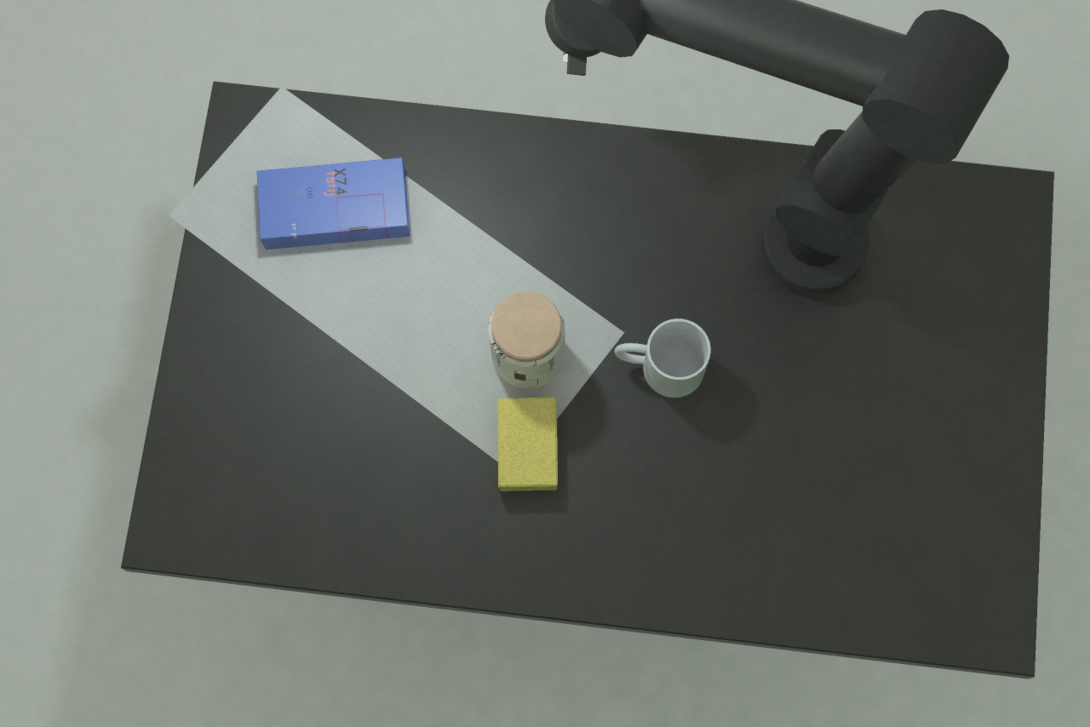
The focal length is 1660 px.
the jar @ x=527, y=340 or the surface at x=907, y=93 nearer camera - the surface at x=907, y=93
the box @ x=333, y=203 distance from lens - 2.0 metres
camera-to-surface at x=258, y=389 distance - 2.0 metres
